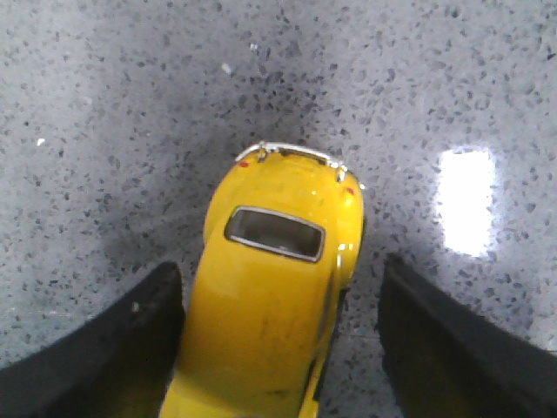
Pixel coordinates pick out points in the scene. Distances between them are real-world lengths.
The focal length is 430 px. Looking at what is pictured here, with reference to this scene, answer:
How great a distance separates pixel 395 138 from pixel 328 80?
0.028 m

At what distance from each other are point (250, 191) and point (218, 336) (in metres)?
0.038

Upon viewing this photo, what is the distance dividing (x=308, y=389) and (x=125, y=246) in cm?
8.0

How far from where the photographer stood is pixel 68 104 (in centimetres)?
15.1

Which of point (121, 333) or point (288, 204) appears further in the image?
point (288, 204)

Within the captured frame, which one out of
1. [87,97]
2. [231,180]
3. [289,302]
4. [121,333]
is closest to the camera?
[121,333]

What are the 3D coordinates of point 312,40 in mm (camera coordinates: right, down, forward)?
(11, -48, 136)

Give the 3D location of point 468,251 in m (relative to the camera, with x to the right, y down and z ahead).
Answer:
(0.058, 0.018, 0.133)

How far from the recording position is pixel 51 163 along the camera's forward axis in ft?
0.506

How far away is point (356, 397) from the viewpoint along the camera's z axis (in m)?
0.142

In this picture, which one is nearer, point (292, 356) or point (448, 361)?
point (448, 361)

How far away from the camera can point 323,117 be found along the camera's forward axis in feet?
0.450

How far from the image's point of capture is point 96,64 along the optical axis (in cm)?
14.8

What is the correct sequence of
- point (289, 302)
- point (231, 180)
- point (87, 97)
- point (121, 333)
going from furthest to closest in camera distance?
point (87, 97), point (231, 180), point (289, 302), point (121, 333)

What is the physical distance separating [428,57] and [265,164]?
59mm

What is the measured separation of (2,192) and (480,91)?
167mm

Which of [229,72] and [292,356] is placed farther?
[229,72]

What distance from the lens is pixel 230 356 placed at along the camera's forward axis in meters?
0.101

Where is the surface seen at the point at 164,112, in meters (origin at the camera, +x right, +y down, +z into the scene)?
(-0.039, -0.027, 0.146)

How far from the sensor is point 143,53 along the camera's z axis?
0.145 m

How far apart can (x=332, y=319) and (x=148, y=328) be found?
55 millimetres

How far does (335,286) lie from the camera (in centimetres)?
11.4

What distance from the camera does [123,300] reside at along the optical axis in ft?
0.275
